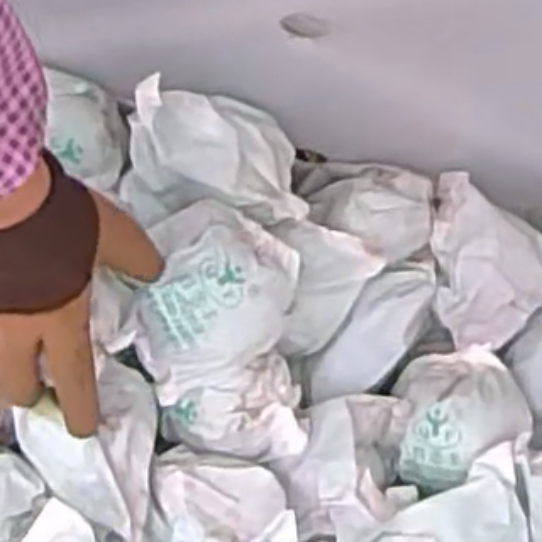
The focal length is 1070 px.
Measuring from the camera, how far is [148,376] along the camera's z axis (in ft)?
2.312

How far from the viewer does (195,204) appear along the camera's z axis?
2.305 ft

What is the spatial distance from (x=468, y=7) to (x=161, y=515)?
1.181ft

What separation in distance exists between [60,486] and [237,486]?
11.2cm

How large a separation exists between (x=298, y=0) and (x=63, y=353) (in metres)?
0.234

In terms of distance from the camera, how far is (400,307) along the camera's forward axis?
0.744 m

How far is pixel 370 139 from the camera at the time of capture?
74.1 centimetres

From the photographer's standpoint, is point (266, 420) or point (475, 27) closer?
point (475, 27)

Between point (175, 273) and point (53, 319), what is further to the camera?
point (175, 273)

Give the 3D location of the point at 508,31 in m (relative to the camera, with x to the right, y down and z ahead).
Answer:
(0.134, -0.134, 0.606)

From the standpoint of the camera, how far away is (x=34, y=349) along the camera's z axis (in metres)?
0.615

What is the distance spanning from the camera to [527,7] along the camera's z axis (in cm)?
58.5

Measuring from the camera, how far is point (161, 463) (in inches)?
27.24

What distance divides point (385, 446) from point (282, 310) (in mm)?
123

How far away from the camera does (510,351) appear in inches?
29.12

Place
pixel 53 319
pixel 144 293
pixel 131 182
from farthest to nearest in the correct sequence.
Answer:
pixel 131 182
pixel 144 293
pixel 53 319

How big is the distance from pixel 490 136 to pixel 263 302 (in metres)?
0.186

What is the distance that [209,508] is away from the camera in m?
0.691

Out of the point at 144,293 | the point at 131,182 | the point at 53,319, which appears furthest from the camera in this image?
the point at 131,182

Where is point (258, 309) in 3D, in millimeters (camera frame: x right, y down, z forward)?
(-8, 24, 674)

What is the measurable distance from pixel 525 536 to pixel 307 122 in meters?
0.310

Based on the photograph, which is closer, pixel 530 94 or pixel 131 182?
pixel 530 94

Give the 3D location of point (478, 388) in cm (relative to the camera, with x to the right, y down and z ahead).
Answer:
(13.8, 7.8, 70.5)
